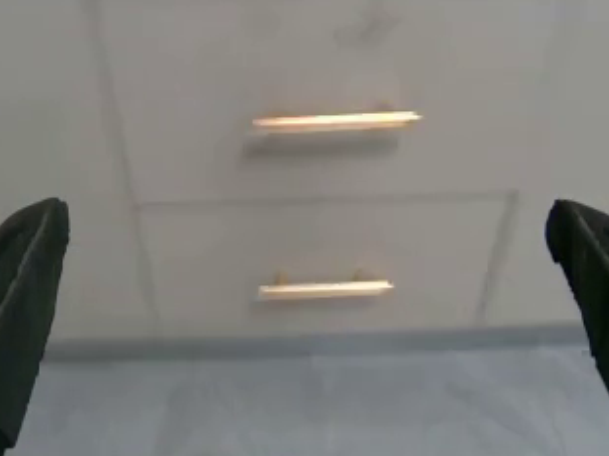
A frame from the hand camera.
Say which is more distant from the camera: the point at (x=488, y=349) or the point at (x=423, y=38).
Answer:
The point at (x=488, y=349)
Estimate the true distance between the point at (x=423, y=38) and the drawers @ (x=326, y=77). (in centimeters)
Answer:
About 10.0 centimeters
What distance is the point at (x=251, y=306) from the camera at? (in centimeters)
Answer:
About 87.1 centimeters
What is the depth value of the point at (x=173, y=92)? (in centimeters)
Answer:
About 63.0 centimeters
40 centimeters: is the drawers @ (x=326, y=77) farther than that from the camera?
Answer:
Yes
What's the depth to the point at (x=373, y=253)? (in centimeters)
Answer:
About 81.9 centimeters
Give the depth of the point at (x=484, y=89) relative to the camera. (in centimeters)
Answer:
About 66.7 centimeters
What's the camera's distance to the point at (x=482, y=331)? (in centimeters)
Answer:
About 91.6 centimeters
